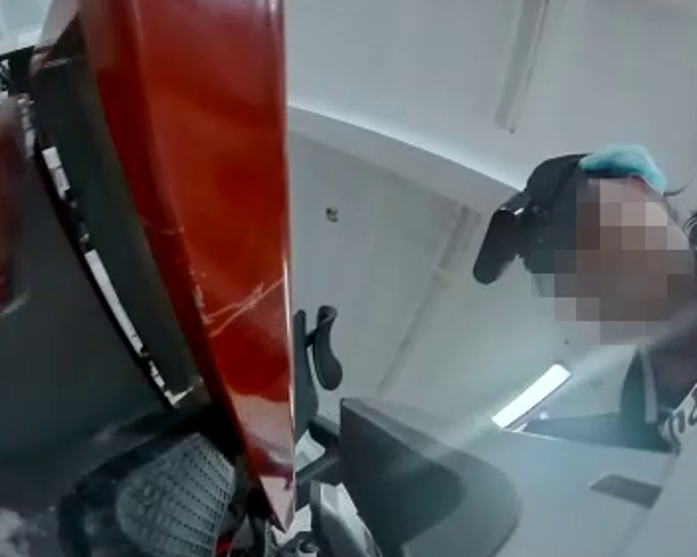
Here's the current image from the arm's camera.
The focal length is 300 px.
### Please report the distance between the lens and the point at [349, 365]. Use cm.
roughly 554.4 cm

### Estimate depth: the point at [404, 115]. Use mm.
roughly 2872 mm

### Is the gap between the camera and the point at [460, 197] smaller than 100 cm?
no

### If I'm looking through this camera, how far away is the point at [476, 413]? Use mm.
roughly 4062 mm

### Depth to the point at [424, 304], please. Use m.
roughly 3.866 m

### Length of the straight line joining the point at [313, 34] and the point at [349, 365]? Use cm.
roughly 529.2 cm

